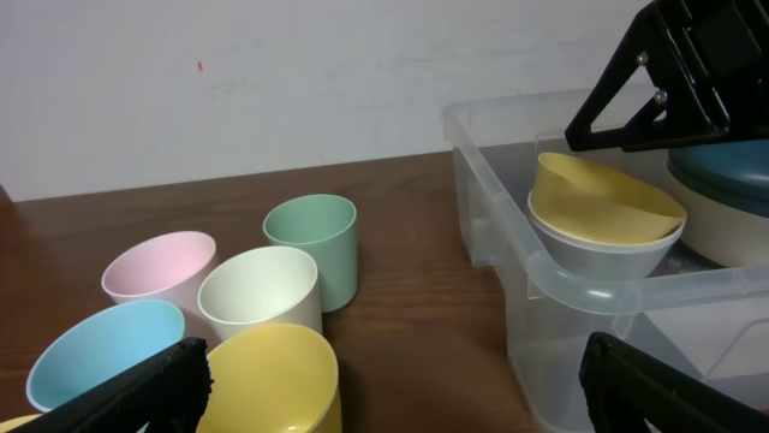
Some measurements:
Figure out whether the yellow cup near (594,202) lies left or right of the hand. right
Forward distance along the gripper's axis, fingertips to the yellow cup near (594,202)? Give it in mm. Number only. 199
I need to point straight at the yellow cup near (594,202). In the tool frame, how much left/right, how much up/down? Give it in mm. 157 right; 47 down
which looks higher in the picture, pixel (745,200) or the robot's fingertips pixel (745,200)
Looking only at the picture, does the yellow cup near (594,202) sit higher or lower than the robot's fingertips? higher
